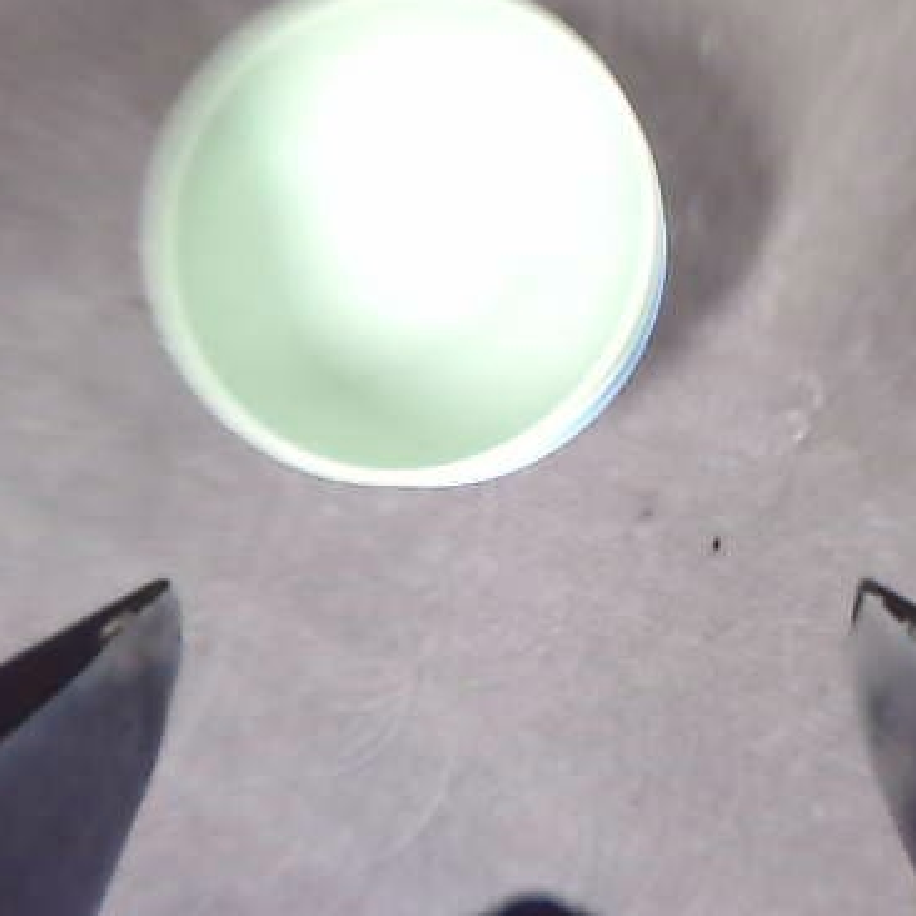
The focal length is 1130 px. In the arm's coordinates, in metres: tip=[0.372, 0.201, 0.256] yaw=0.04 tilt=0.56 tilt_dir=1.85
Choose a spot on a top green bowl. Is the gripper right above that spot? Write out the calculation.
Top green bowl: at (406, 221)
Going straight down, the gripper lands at: (616, 599)
Gap right in the image ~ -0.064 m
Gap up in the image ~ 0.117 m
Image right, in the arm's axes = (cos(yaw), sin(yaw)) = (cos(0.04), sin(0.04)) = (0.999, 0.040)
Image up, in the arm's axes = (-sin(yaw), cos(yaw)) = (-0.040, 0.999)
Move = gap right * image right + gap up * image up = -0.064 * (0.999, 0.040) + 0.117 * (-0.040, 0.999) = (-0.069, 0.114) m
Goal = tip + move = (0.372, 0.201) + (-0.069, 0.114) = (0.303, 0.315) m
Length of the move = sqrt((-0.069)**2 + 0.114**2) = 0.133 m
Lined up (within 0.02 m)? 0.133 >= 0.02, so no
